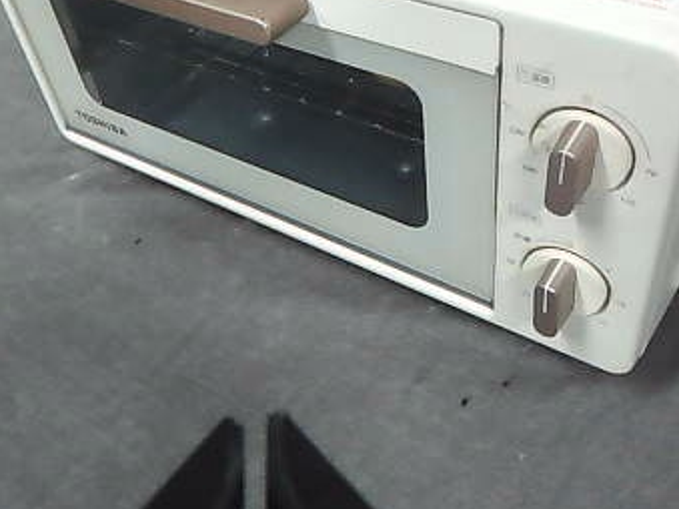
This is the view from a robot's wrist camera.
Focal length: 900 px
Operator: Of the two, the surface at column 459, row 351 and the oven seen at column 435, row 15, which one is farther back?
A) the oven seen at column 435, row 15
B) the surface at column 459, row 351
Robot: B) the surface at column 459, row 351
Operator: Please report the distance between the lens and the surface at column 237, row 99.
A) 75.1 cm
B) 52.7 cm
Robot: B) 52.7 cm
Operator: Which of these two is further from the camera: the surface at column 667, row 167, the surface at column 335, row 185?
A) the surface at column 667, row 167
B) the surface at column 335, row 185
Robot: B) the surface at column 335, row 185
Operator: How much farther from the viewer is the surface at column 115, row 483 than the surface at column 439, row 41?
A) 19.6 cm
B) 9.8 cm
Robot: B) 9.8 cm
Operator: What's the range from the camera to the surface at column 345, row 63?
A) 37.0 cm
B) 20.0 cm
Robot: A) 37.0 cm
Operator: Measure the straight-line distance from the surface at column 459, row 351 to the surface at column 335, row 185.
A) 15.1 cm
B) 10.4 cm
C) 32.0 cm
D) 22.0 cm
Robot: B) 10.4 cm
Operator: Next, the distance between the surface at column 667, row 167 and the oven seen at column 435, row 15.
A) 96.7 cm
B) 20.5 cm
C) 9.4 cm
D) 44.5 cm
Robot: C) 9.4 cm
